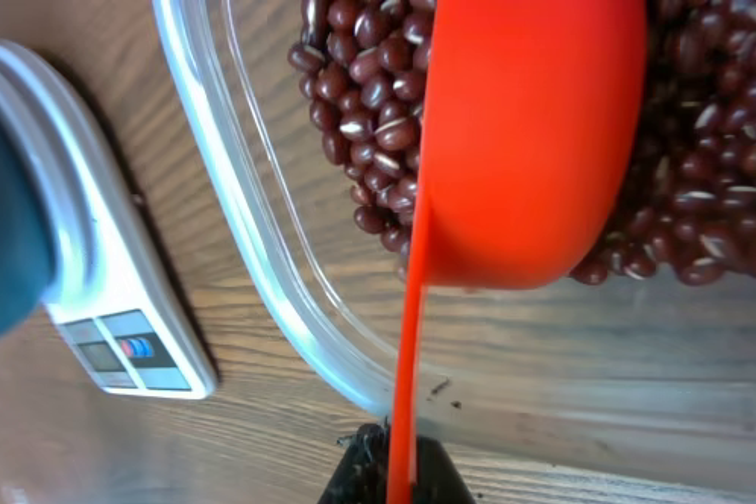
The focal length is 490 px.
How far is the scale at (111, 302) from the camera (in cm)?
26.7
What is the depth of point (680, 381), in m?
0.135
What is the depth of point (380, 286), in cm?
18.7
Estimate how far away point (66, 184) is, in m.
0.240
